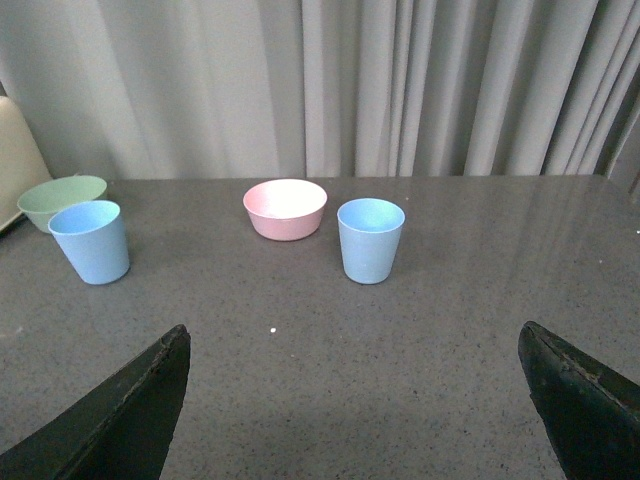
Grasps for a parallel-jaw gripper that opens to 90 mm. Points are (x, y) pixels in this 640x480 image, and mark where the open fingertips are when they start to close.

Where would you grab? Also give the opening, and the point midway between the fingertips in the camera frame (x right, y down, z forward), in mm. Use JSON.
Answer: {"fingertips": [[331, 233], [407, 238]], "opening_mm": 90, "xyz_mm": [58, -10, 471]}

